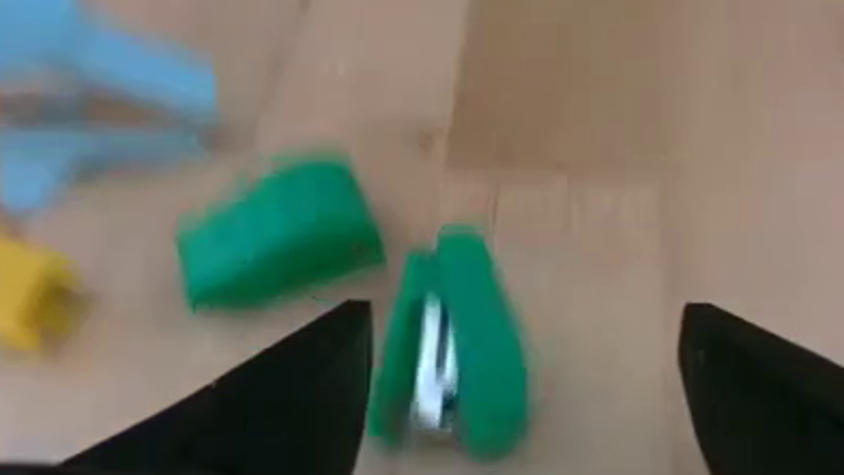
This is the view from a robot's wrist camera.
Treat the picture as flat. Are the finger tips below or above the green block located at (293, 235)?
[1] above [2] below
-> 2
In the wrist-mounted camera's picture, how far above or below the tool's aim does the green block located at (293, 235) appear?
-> 0.009 meters up
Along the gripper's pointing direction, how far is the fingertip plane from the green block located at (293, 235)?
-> 0.020 meters
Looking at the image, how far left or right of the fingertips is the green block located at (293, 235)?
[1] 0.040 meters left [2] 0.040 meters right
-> 1
